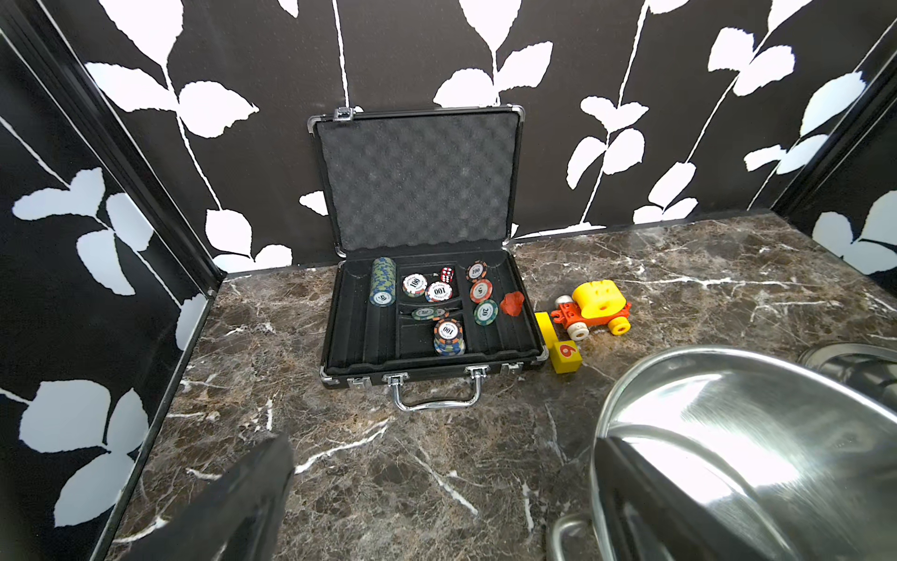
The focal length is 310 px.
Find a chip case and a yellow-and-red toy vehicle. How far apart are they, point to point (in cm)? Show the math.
Chip case: at (418, 172), depth ≈ 47.5 cm
Yellow-and-red toy vehicle: at (596, 306), depth ≈ 43.7 cm
Offset in the image plane ≈ 31.2 cm
Depth offset = 47.5 - 43.7 = 3.8 cm
Distance = √(offset in the image plane² + depth offset²) = √(31.2² + 3.8²) = 31.4 cm
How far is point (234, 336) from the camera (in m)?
0.473
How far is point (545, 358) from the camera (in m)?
0.405
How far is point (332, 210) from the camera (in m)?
0.492
